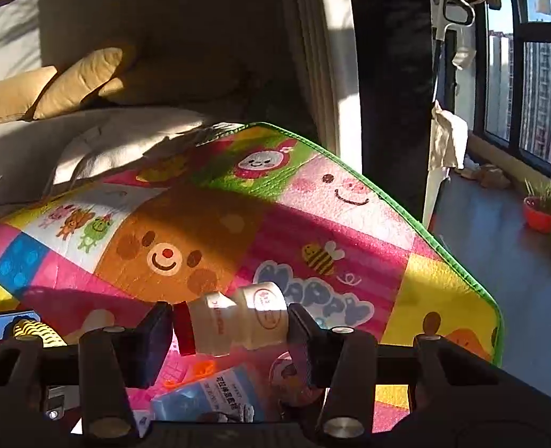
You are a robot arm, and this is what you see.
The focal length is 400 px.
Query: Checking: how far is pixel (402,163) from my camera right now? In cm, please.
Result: around 105.4 cm
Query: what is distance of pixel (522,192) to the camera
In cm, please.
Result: around 228.7 cm
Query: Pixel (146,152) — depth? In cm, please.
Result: around 89.4 cm
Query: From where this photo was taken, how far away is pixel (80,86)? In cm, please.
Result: around 107.5 cm
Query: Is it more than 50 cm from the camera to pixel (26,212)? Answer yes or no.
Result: yes
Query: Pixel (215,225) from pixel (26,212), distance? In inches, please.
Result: around 15.9 in
